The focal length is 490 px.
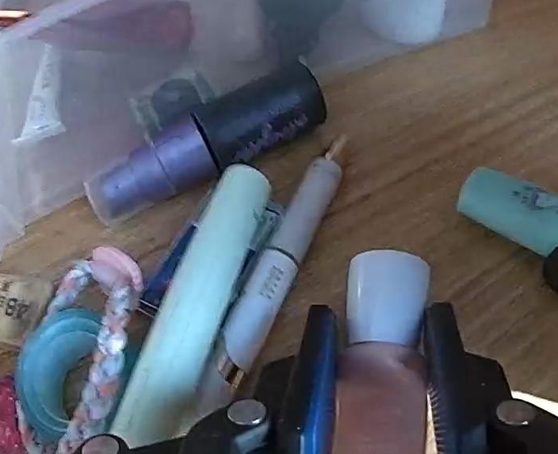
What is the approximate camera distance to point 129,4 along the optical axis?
130mm

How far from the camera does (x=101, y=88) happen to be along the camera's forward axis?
149 millimetres

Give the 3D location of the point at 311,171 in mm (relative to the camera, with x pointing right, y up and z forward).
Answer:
(11, 18, 161)

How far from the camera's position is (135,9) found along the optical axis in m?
0.133

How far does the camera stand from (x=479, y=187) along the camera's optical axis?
0.450 ft

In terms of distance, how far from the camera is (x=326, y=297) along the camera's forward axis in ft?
0.473

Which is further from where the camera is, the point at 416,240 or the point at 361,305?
the point at 416,240

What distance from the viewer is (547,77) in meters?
0.191

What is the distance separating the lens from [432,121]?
0.596ft

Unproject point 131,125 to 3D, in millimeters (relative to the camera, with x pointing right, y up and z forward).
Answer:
(-54, 35, 167)

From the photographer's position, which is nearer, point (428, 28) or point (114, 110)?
point (114, 110)

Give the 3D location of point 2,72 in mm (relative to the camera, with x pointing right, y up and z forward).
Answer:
(-85, 43, 124)

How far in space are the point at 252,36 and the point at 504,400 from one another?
139mm

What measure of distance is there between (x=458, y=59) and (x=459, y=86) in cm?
2.1

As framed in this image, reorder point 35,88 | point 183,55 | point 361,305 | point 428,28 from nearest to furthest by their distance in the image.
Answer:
point 361,305, point 35,88, point 183,55, point 428,28

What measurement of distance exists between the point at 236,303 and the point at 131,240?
53 millimetres

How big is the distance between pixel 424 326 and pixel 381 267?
0.018m

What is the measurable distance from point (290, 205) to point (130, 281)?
0.181ft

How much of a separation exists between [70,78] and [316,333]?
10.6 cm

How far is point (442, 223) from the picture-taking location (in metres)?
0.154

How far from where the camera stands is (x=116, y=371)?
11.4 cm

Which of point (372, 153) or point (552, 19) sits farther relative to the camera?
point (552, 19)

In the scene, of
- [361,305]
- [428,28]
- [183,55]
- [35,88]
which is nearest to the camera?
[361,305]
